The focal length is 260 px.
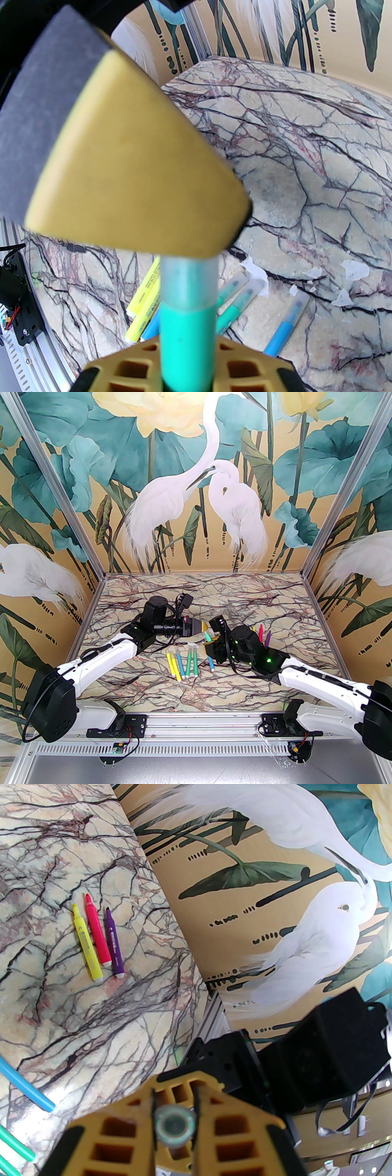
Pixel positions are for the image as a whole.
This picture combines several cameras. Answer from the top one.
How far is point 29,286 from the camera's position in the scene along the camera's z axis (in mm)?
350

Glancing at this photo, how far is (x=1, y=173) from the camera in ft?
0.139

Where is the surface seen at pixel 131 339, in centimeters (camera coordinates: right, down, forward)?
(-7.1, 16.0, 24.8)

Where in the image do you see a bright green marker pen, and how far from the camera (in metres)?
(187, 337), 0.057 metres

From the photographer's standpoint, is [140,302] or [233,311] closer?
[233,311]

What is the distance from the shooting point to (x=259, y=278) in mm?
266

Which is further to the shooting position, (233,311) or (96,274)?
(96,274)

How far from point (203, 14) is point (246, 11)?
0.548ft

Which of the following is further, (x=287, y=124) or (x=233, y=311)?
(x=287, y=124)

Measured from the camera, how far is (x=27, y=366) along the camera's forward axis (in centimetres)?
25.6

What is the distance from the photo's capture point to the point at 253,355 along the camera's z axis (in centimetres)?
6.8

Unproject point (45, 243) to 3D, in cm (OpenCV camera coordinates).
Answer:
(-27.6, 8.7, 40.7)

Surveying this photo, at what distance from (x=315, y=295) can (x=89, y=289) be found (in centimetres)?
29.0

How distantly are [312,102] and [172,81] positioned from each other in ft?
1.241

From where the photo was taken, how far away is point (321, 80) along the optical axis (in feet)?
1.504

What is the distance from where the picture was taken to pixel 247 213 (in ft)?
0.171

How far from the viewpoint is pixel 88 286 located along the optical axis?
1.065 feet

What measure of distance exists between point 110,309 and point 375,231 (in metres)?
0.344
